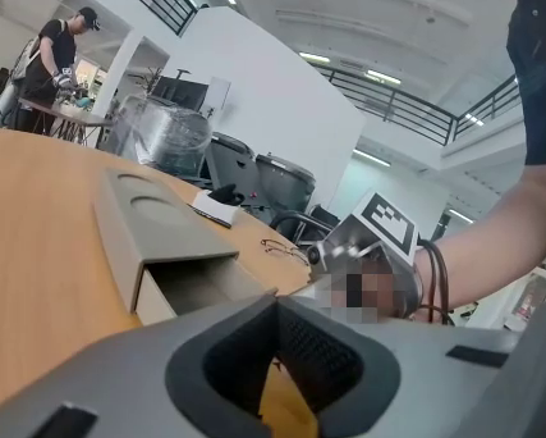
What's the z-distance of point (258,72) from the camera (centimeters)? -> Estimated at 262.1 centimeters.
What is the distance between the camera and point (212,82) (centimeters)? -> Around 232.4 centimeters.
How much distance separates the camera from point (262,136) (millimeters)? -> Estimated at 2698 millimeters.
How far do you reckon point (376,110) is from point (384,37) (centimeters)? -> About 300.1 centimeters, straight-line.
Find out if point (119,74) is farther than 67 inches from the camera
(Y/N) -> Y
